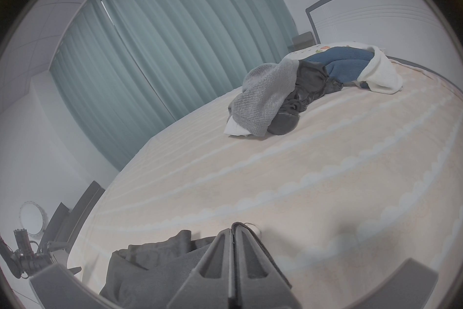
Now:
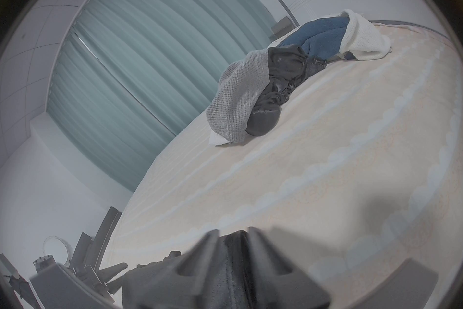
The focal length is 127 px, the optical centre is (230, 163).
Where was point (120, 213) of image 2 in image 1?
[102, 189]
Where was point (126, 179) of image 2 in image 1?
[114, 156]
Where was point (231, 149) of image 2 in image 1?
[248, 141]
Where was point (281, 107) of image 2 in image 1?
[299, 114]
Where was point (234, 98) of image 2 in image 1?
[265, 96]
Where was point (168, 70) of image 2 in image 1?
[182, 54]
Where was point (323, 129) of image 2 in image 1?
[338, 140]
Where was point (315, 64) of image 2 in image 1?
[333, 85]
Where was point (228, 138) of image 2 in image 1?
[251, 130]
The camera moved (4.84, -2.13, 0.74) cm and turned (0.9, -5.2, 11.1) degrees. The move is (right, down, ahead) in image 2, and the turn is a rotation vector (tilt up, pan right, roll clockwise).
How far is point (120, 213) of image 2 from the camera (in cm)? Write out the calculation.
In image 1: (102, 189)
Lens distortion: too large to triangulate
Estimated depth ≈ 167.9 cm
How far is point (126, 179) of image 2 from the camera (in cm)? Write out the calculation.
In image 1: (114, 156)
Lens distortion: too large to triangulate
Estimated depth ≈ 186.7 cm
